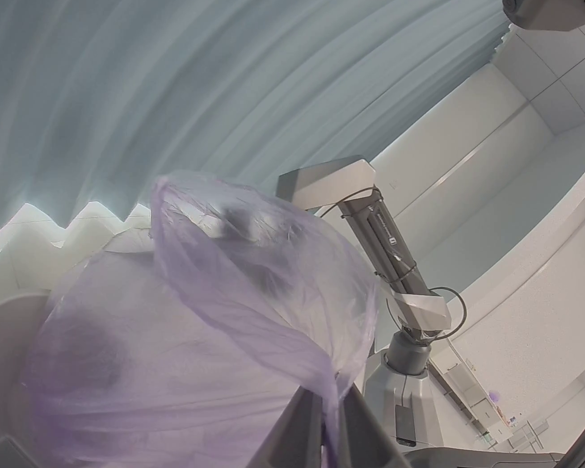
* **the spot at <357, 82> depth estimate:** 87.5 cm.
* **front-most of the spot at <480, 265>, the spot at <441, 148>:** The spot at <480, 265>.
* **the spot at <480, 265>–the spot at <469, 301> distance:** 23.1 cm.
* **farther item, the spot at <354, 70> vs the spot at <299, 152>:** The spot at <299, 152>.
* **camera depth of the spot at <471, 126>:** 164.5 cm.
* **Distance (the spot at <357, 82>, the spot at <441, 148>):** 141.4 cm.
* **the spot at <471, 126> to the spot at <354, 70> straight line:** 165.2 cm.
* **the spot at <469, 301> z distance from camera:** 96.3 cm.
